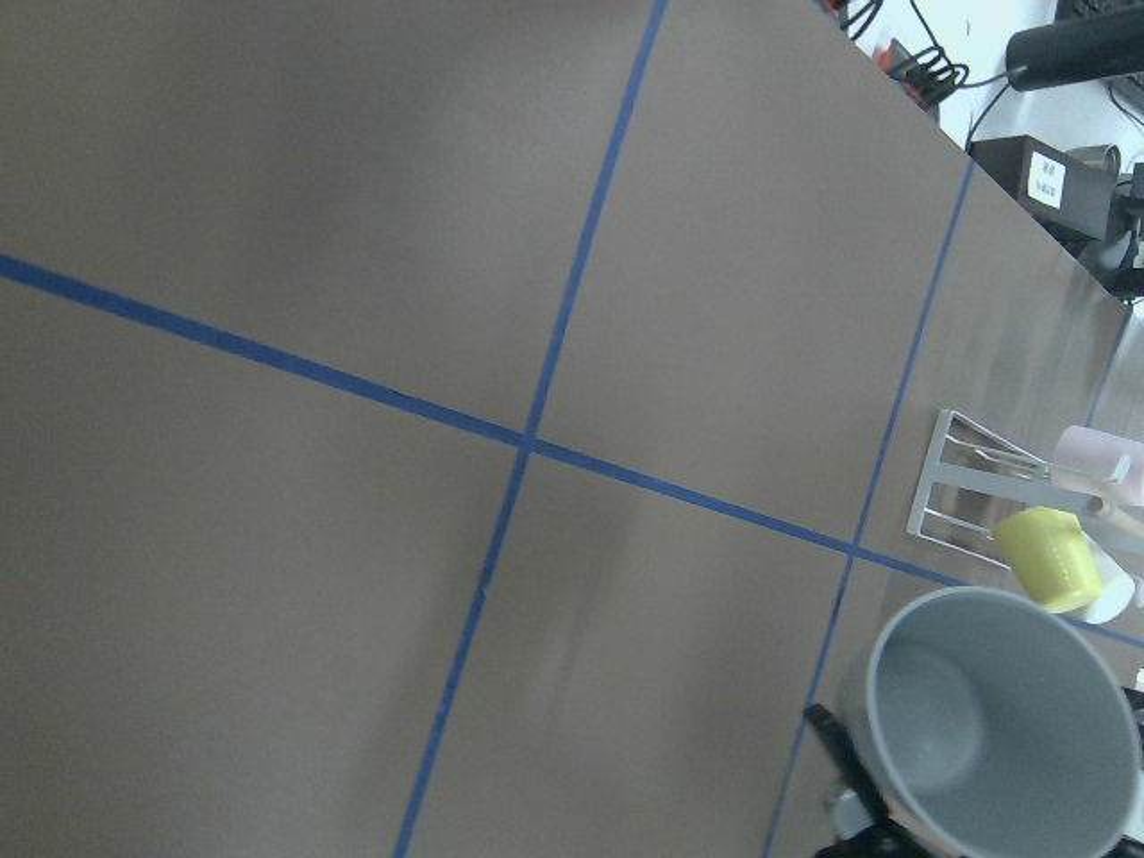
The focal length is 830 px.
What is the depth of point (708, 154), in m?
0.618
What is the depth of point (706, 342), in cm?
64.7
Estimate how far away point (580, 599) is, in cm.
61.2
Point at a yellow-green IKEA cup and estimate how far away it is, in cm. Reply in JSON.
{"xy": [1043, 544], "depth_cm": 75.9}
